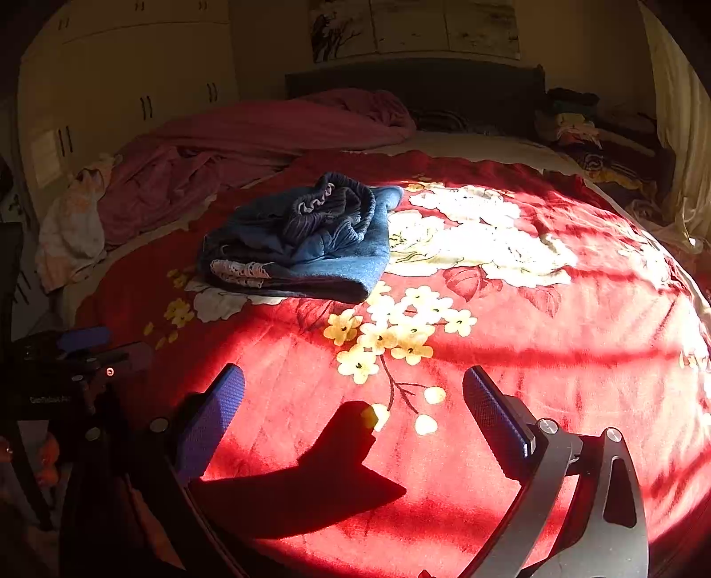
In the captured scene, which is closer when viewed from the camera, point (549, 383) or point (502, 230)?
point (549, 383)

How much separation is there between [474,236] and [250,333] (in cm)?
25.8

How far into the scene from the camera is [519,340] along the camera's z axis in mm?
168

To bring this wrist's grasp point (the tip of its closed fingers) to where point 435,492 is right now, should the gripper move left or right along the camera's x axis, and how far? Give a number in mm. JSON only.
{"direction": "right", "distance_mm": 41}

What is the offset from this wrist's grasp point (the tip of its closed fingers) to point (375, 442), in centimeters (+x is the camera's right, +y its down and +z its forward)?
(1.1, 4.7, 0.6)

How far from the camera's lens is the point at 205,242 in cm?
23.8

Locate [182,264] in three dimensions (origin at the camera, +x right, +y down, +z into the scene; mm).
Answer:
(-225, -37, 308)

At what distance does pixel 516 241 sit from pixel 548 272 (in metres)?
0.069

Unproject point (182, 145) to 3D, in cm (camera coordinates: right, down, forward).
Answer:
(-48.3, -41.5, 58.0)

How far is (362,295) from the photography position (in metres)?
0.202

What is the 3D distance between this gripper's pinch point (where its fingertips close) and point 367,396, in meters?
0.040

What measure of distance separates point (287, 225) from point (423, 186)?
28.6 cm

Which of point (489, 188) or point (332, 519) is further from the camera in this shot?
point (489, 188)

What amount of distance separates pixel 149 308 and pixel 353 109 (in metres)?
1.127

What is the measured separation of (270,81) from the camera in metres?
2.015

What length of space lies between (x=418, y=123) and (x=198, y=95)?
2.068m

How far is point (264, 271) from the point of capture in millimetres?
227

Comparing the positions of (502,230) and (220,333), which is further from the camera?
(502,230)

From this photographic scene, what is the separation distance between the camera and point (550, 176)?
487 mm

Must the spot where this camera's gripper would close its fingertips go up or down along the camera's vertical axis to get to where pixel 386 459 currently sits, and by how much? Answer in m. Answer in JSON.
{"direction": "down", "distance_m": 0.054}

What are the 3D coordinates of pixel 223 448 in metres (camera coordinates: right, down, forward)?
(-0.082, 0.098, 0.137)

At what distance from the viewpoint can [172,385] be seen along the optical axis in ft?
0.580

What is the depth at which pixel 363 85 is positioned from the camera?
1698mm

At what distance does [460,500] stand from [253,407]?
136mm

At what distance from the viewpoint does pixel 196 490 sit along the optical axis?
118 millimetres

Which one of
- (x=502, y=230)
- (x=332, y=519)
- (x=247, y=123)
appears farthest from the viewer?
(x=247, y=123)

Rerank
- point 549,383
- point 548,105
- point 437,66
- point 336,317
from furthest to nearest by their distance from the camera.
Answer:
point 437,66 → point 548,105 → point 336,317 → point 549,383
